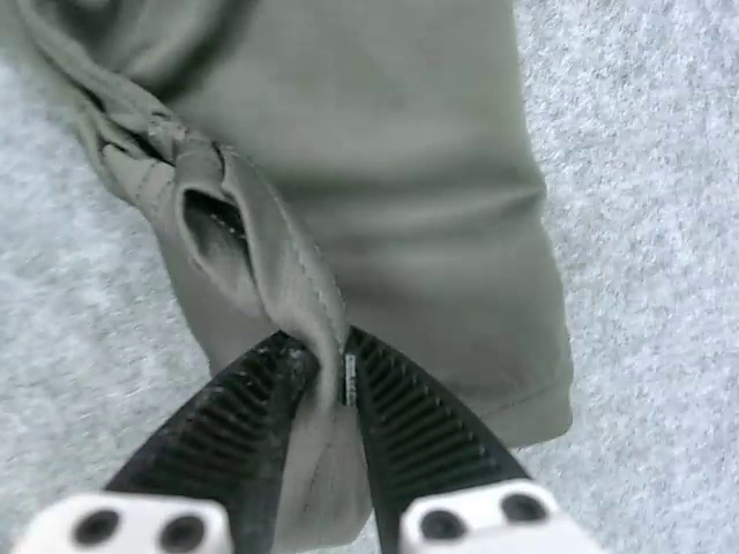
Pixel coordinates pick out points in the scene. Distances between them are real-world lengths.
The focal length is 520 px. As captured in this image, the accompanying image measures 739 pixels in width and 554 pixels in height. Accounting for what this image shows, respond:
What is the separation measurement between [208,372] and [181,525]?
0.402 feet

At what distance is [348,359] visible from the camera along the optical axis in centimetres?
12.2

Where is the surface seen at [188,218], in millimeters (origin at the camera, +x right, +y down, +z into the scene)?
(-43, -13, 131)

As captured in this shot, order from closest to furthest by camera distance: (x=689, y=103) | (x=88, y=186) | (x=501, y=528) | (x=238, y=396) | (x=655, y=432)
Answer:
1. (x=501, y=528)
2. (x=238, y=396)
3. (x=88, y=186)
4. (x=689, y=103)
5. (x=655, y=432)

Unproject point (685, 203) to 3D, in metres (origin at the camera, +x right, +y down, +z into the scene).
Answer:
(0.128, -0.026, 0.210)

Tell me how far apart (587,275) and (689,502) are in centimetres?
15.9

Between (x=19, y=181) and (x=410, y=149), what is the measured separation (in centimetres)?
11.9

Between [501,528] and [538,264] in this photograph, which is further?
[538,264]

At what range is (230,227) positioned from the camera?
0.135 metres

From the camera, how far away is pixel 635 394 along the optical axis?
239mm

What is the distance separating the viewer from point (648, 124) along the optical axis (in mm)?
194

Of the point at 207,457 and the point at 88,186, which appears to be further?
the point at 88,186

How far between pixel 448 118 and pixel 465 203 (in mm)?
29

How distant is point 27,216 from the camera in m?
0.160

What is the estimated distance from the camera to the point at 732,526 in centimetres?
29.3

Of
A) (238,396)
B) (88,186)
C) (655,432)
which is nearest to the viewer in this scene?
(238,396)

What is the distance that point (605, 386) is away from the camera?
233 millimetres

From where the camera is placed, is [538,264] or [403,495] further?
[538,264]

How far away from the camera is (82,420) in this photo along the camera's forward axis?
0.187 m

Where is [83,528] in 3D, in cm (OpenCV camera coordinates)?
(-3.8, 3.5, 7.1)

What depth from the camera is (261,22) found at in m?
0.150

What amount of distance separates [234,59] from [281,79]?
0.046 ft

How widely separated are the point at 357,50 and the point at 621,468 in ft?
0.743
